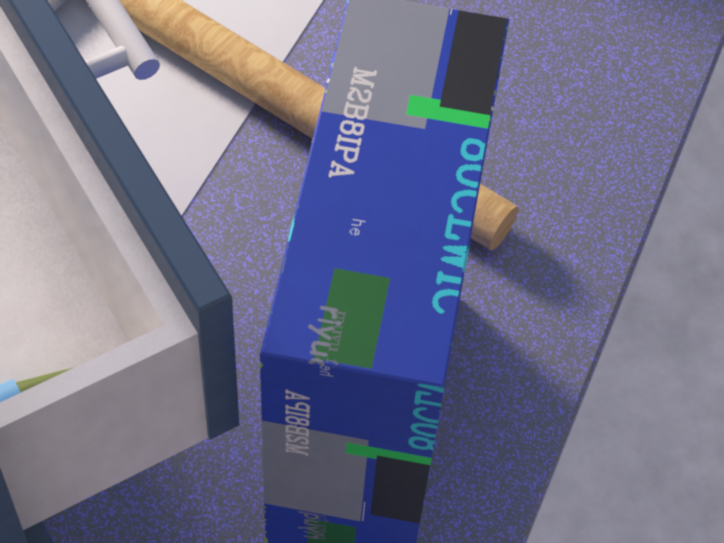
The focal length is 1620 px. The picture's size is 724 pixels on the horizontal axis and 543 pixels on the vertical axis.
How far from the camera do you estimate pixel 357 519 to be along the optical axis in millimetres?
626

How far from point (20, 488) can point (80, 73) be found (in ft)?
0.463

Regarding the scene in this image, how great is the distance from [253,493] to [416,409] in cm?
20.2

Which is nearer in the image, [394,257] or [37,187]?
[394,257]

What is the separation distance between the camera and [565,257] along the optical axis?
31.18 inches

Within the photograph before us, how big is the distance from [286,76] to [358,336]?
1.005 ft

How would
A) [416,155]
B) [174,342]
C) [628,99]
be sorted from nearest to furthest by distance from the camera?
[174,342]
[416,155]
[628,99]

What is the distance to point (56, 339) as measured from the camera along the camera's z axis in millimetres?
604

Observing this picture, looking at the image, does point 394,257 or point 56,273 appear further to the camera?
point 56,273

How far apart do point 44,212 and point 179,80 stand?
0.220 metres

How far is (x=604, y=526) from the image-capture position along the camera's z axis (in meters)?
1.736

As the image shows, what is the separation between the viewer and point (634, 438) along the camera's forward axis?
70.55 inches

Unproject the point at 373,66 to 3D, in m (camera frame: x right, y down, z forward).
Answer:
(0.004, -0.074, 0.588)

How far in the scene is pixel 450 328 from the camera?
0.532 metres

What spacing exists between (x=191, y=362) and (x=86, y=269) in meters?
0.102

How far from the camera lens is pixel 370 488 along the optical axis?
1.965ft

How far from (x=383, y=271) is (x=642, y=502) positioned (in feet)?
4.166

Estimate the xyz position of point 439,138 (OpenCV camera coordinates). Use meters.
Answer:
(0.027, -0.047, 0.572)

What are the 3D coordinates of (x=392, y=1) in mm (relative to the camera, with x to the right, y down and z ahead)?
(11, -100, 604)

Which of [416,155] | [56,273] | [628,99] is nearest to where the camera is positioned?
[416,155]

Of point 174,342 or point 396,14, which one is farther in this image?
point 396,14

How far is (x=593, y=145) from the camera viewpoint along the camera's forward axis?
2.715 feet

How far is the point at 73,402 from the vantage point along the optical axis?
0.514 metres
